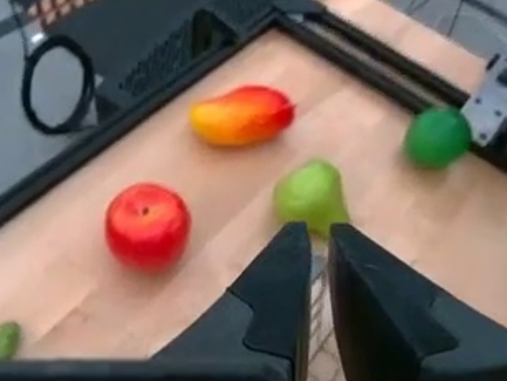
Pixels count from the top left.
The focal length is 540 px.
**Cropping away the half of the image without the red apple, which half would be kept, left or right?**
left

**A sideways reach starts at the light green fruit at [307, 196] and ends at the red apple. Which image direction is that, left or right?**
left

